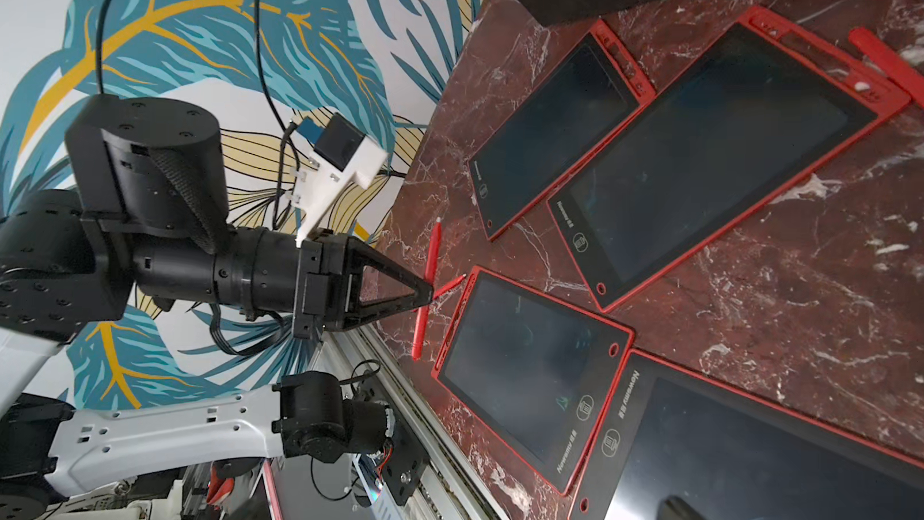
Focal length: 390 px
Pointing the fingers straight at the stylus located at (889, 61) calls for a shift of 0.268 metres to the right and 0.102 metres up.
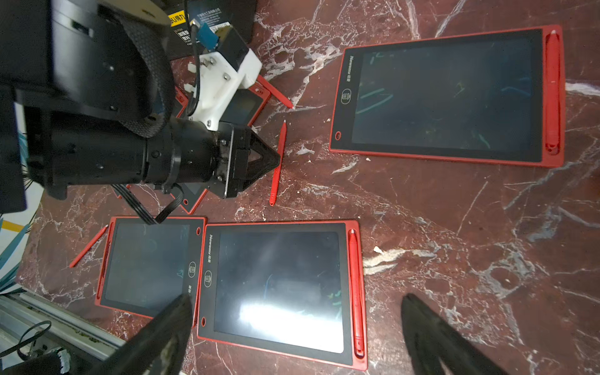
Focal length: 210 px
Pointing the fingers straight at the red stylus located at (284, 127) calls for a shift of 0.018 metres to the left and 0.021 metres up.
